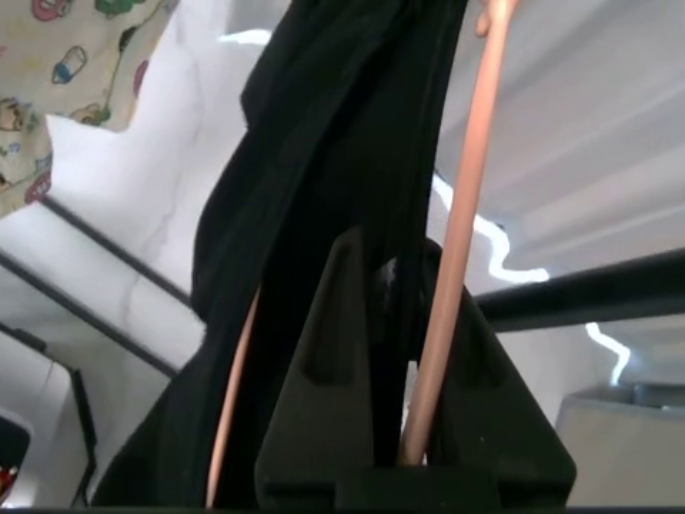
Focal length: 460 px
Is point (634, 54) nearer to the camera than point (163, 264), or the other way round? Point (634, 54)
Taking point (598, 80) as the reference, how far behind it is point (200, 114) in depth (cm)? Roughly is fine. 31 cm
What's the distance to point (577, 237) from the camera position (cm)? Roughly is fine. 118 cm
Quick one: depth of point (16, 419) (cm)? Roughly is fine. 90 cm
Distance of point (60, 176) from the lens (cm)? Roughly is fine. 101 cm
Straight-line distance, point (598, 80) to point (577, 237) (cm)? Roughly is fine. 46 cm
